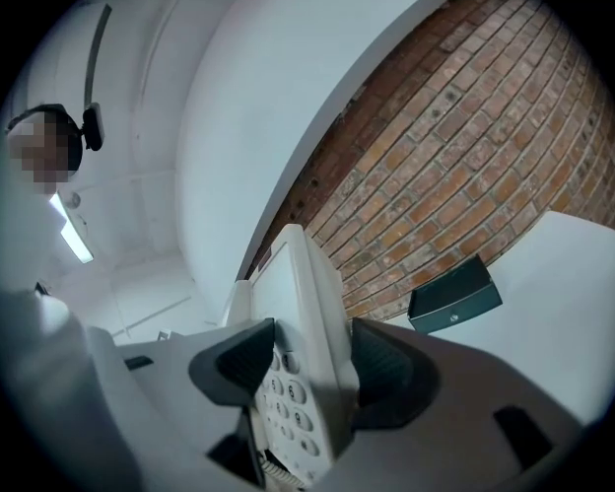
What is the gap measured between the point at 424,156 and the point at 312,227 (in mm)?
487

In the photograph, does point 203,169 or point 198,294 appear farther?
point 198,294

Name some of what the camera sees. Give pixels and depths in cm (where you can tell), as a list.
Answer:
- box [454, 293]
- telephone [300, 292]: 8.9 cm

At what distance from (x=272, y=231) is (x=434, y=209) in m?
0.74

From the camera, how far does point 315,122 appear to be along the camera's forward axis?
38.0 centimetres

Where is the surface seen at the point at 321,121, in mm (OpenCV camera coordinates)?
(44, -389, 389)

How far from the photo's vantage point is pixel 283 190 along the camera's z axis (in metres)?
0.58

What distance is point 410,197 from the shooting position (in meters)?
0.40

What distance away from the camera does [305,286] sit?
9.2cm

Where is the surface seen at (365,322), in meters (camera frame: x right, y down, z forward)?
(0.033, 0.045, 0.077)

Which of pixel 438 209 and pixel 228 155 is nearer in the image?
pixel 438 209

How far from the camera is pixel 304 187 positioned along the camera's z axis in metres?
0.62

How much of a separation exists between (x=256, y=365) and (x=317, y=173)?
0.61 m

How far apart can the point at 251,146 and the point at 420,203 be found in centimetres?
65.8

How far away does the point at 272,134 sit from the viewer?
46.0cm

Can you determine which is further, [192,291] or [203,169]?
[192,291]

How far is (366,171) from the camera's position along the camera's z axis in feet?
1.49

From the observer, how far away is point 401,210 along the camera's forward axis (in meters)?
0.42
